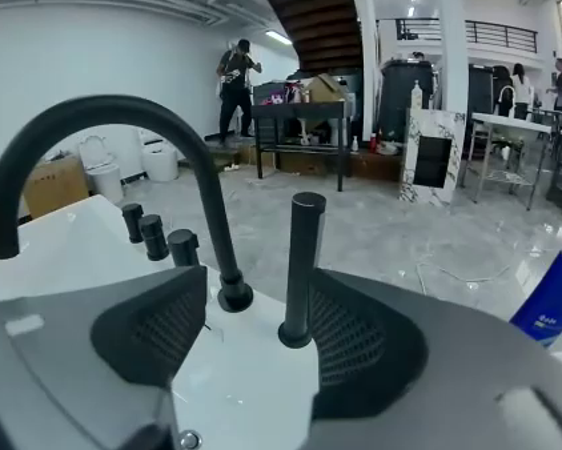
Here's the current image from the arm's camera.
Q1. Depth comparison between the spot at [312, 108] and the spot at [169, 197]: which is farther?
A1. the spot at [169, 197]

Q2. Under 2 m from the camera, the spot at [290, 61]?
A2. no

Q3. For this image, determine the depth of the spot at [440, 156].
A3. approx. 1.41 m

Q4. What's the range from the camera to the spot at [243, 165]?
A4. approx. 2.82 m

Q5. Depth to the spot at [325, 137], please.
A5. approx. 2.44 m

